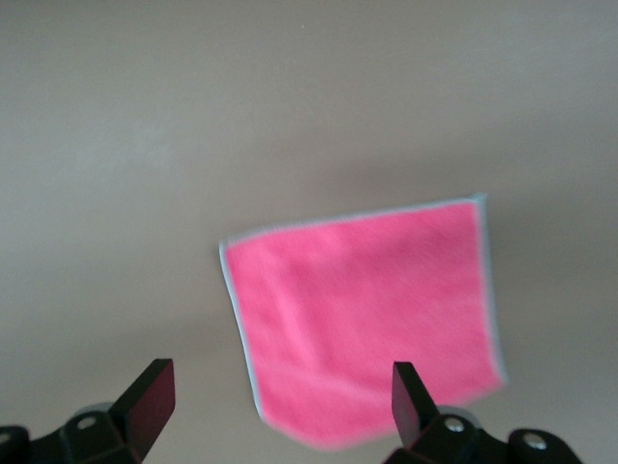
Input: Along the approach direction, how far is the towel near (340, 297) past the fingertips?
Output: Roughly 18.2 cm ahead of the tips.
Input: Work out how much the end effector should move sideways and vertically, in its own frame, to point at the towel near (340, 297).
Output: Shift 3.9 cm to the right and 2.1 cm down.
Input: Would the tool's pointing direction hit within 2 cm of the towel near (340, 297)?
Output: No
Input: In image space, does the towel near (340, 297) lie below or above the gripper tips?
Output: In the image, the towel near (340, 297) is above the gripper tips.
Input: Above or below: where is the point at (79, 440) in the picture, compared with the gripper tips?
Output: In the picture, the point at (79, 440) is below the gripper tips.
